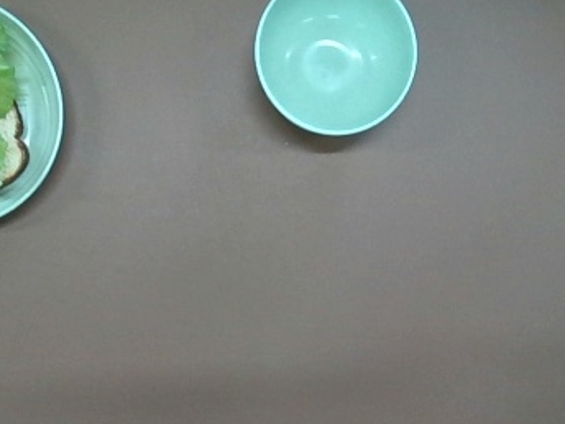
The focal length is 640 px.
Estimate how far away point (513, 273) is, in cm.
59.9
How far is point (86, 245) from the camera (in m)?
0.584
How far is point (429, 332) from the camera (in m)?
0.602
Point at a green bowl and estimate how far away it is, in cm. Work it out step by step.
Location: (335, 46)
Opposite edges: (263, 87), (407, 15)
Span in pixels = sqrt((407 - 263)**2 + (87 - 15)**2) = 161 px
True span ~ 13.3 cm
Distance from the camera = focal length * true span / span in pixels = 640 * 13.3 / 161 = 52.9 cm
